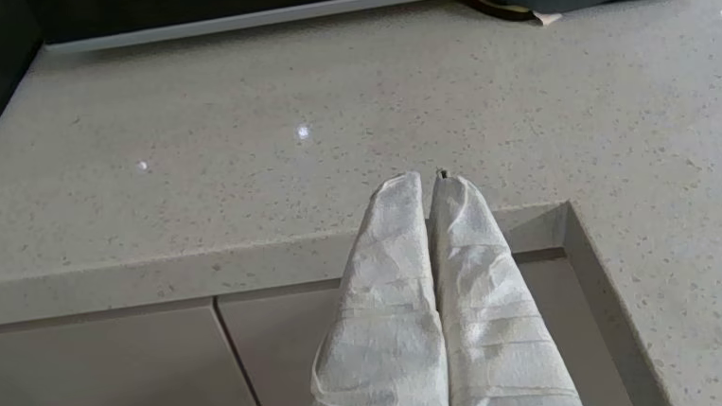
- From the viewpoint of this shot, is the surface at (713,199) under 20 centimeters away?
- No.
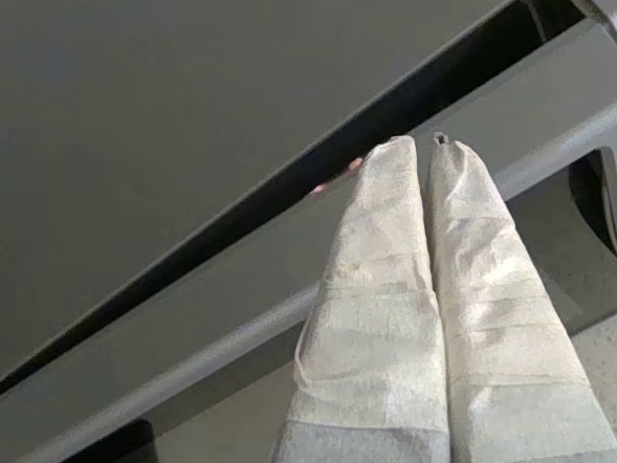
- From the viewpoint of this shot, is the surface at (390,20) under 16 centimeters away?
- No.
